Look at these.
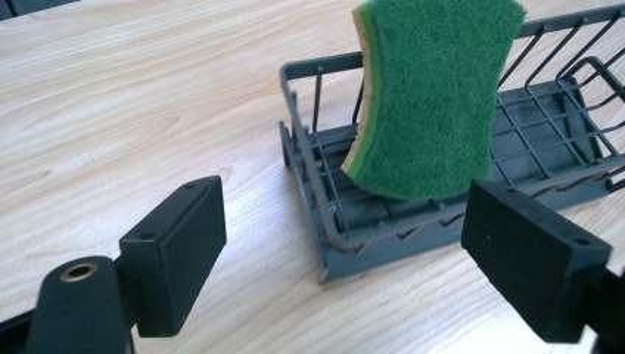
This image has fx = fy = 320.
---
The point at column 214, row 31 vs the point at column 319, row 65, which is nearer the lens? The point at column 319, row 65.
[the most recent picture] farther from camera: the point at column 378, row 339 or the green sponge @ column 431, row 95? The point at column 378, row 339.
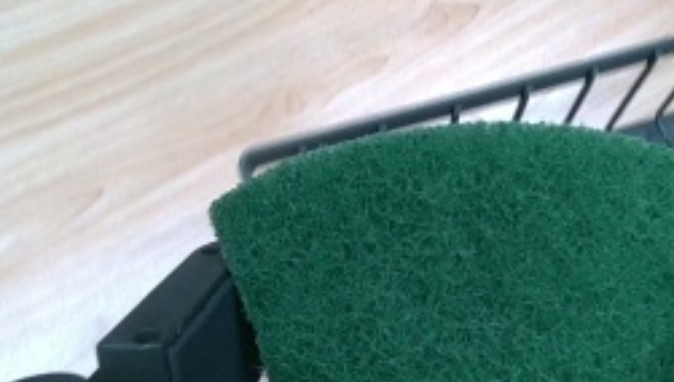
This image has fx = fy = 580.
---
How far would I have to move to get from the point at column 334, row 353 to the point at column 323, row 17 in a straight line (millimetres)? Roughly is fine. ~297 mm.
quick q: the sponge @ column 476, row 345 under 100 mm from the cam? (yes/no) Yes.
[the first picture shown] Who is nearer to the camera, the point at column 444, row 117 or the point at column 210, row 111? The point at column 444, row 117.
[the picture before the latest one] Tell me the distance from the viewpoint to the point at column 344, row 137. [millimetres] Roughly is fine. ~219 mm.
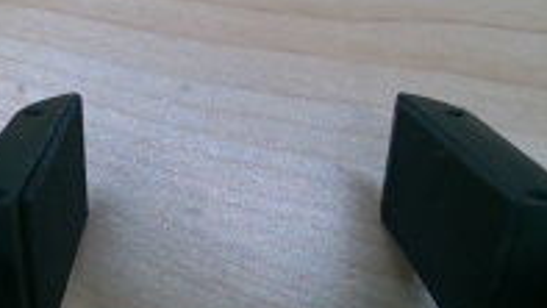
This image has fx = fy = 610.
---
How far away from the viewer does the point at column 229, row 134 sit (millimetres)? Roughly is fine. ~117 mm.
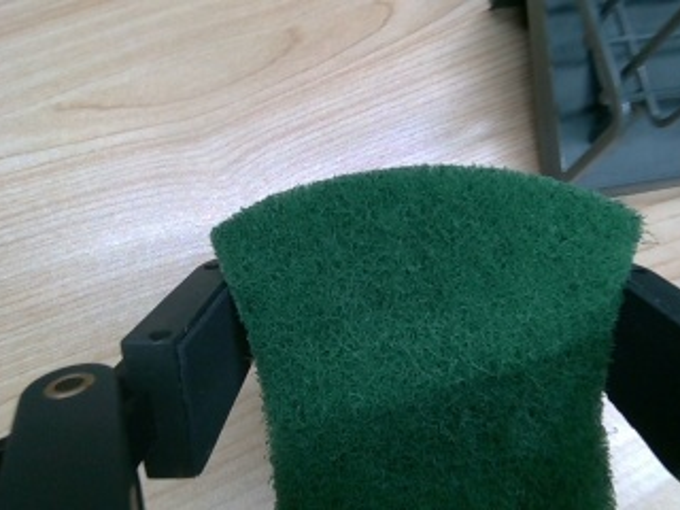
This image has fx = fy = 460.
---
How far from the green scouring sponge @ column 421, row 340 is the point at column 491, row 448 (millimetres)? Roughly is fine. ~21 mm.
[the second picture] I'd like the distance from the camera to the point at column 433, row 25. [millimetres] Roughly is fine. ~341 mm.
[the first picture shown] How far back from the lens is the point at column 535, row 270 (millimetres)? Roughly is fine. ~70 mm.
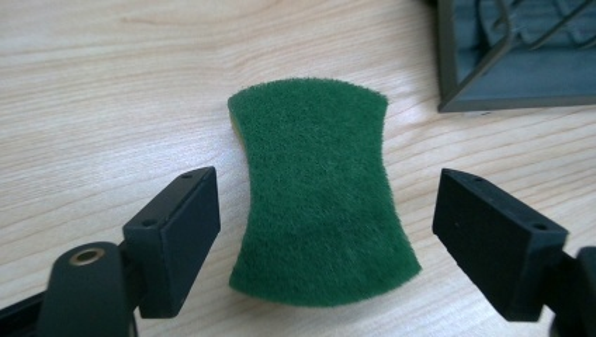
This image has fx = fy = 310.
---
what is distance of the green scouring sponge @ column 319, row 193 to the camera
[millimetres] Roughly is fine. ~127 mm.
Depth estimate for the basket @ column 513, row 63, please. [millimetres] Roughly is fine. ~171 mm.
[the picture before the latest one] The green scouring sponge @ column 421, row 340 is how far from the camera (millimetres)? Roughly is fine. ~72 mm.
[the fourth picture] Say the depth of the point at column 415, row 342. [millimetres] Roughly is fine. ~72 mm.
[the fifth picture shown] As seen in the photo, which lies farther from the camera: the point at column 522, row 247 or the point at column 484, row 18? The point at column 484, row 18.
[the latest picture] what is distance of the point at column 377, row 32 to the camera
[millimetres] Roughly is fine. ~192 mm.
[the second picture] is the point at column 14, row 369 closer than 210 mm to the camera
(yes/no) No.
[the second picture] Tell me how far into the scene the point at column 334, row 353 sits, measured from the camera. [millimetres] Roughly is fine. ~73 mm.
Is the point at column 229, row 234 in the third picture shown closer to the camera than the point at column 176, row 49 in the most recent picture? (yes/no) Yes.
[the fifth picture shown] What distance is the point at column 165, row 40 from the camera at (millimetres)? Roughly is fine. ~174 mm.
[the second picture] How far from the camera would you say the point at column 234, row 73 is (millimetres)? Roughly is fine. ~330 mm.
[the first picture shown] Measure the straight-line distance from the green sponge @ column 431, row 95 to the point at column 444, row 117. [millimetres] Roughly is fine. ~14 mm.
